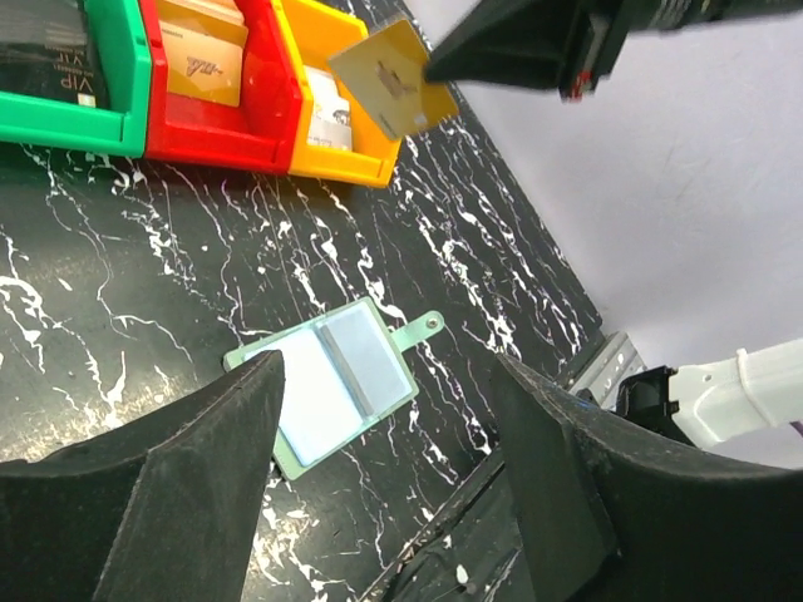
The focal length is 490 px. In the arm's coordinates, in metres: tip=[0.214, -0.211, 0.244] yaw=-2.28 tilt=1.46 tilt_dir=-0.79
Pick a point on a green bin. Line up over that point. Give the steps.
Green bin: pixel (31, 119)
Spot straight below the gripper: (160, 488)
Error right in the picture ≈ -0.141 m
Error up in the picture ≈ 0.198 m
Picture right, in the arm's axes = (cos(yaw), sin(yaw)) = (cos(-2.28), sin(-2.28)) = (-0.651, -0.759)
Picture up, in the arm's axes = (-sin(yaw), cos(yaw)) = (0.759, -0.651)
Move = error right * picture right + error up * picture up = -0.141 * (-0.651, -0.759) + 0.198 * (0.759, -0.651) = (0.242, -0.022) m
Target = tip + move = (0.214, -0.211) + (0.242, -0.022) = (0.456, -0.233) m
Distance to move = sqrt(0.242^2 + (-0.022)^2) = 0.243 m
Lined up before the move (within 0.02 m)? 0.243 >= 0.02, so no
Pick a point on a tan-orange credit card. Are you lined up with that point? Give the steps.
Tan-orange credit card: pixel (380, 69)
Spot straight below the gripper: (160, 488)
Error right in the picture ≈ 0.019 m
Error up in the picture ≈ 0.216 m
Picture right, in the arm's axes = (cos(yaw), sin(yaw)) = (cos(-2.28), sin(-2.28)) = (-0.651, -0.759)
Picture up, in the arm's axes = (-sin(yaw), cos(yaw)) = (0.759, -0.651)
Move = error right * picture right + error up * picture up = 0.019 * (-0.651, -0.759) + 0.216 * (0.759, -0.651) = (0.152, -0.155) m
Target = tip + move = (0.214, -0.211) + (0.152, -0.155) = (0.366, -0.366) m
Distance to move = sqrt(0.152^2 + (-0.155)^2) = 0.217 m
Lined up (within 0.02 m)? 0.217 >= 0.02, so no
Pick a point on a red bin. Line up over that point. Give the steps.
Red bin: pixel (249, 137)
Spot straight below the gripper: (160, 488)
Error right in the picture ≈ -0.012 m, after correcting for the viewing angle (in raw pixels, the point is right of the landing spot)
Error up in the picture ≈ 0.267 m
Picture right, in the arm's axes = (cos(yaw), sin(yaw)) = (cos(-2.28), sin(-2.28)) = (-0.651, -0.759)
Picture up, in the arm's axes = (-sin(yaw), cos(yaw)) = (0.759, -0.651)
Move = error right * picture right + error up * picture up = -0.012 * (-0.651, -0.759) + 0.267 * (0.759, -0.651) = (0.210, -0.165) m
Target = tip + move = (0.214, -0.211) + (0.210, -0.165) = (0.424, -0.376) m
Distance to move = sqrt(0.210^2 + (-0.165)^2) = 0.267 m
Lined up before the move (within 0.02 m)? 0.267 >= 0.02, so no
